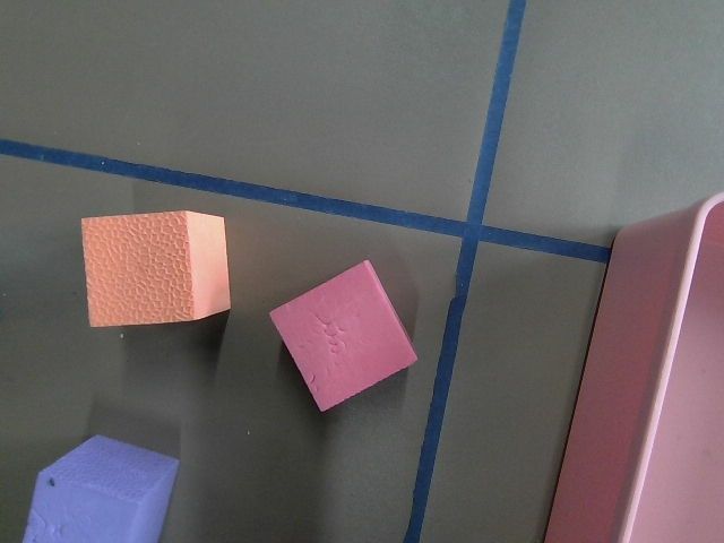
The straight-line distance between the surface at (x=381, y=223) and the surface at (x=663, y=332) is 168 mm.
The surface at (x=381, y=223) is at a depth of 335 mm.
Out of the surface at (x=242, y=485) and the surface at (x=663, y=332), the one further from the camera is the surface at (x=242, y=485).
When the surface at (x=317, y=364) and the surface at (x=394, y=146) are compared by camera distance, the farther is the surface at (x=394, y=146).
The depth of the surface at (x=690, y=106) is 322 mm.
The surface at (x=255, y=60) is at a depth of 335 mm.
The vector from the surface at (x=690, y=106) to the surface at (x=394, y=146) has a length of 184 mm.
